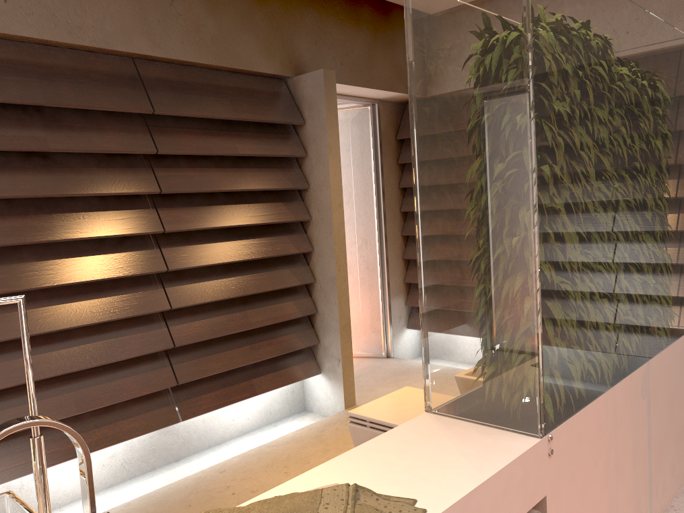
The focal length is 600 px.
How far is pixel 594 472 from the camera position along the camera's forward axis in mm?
1734

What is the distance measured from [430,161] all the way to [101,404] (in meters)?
1.92

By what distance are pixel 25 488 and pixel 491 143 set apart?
2.45 meters

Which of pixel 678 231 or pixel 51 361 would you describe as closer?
pixel 678 231

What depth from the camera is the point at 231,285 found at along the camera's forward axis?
126 inches

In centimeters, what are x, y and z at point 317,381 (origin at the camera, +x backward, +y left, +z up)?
(-371, 15, -78)

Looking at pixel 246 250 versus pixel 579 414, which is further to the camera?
pixel 246 250

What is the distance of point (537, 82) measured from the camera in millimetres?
1431

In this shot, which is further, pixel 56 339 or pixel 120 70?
pixel 120 70

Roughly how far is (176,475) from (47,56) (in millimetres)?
2051

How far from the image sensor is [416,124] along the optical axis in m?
1.63

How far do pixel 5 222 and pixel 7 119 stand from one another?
42 cm

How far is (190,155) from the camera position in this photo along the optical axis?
310cm

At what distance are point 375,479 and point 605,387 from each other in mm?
855

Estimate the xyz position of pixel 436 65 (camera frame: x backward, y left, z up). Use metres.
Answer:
(-1.57, -0.25, 0.50)

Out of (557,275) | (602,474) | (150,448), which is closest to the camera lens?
(557,275)

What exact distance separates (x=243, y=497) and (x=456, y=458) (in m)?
1.45

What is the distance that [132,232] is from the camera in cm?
277

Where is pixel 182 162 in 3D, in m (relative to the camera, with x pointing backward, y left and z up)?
(-3.04, 0.81, 0.48)

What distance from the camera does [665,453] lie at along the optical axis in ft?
7.36

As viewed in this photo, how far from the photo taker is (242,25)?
130 inches

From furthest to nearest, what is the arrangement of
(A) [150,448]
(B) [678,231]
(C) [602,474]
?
(A) [150,448], (B) [678,231], (C) [602,474]

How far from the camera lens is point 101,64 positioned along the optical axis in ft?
9.11
